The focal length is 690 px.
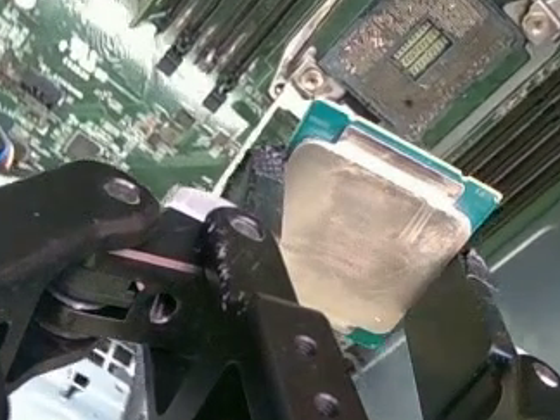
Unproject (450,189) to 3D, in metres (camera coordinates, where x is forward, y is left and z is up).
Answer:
(0.141, -0.035, 0.004)

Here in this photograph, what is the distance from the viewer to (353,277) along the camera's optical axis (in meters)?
0.152

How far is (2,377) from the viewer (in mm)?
67

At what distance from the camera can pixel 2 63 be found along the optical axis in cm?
27.1

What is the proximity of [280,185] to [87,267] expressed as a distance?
0.046m

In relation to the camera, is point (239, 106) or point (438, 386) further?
point (239, 106)

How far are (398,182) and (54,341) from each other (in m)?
0.073

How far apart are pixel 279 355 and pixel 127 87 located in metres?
0.212

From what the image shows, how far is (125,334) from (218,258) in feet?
0.060

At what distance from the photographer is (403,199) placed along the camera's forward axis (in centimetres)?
14.0

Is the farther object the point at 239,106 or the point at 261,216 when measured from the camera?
the point at 239,106

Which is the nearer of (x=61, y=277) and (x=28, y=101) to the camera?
(x=61, y=277)

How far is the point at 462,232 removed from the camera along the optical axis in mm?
143

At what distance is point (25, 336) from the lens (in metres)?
0.097

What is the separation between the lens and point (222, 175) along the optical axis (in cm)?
29.1

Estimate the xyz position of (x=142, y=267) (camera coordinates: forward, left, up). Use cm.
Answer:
(10.4, 2.1, -0.9)

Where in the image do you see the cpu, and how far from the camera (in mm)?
(372, 211), 142 mm

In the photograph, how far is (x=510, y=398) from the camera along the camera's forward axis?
0.357ft
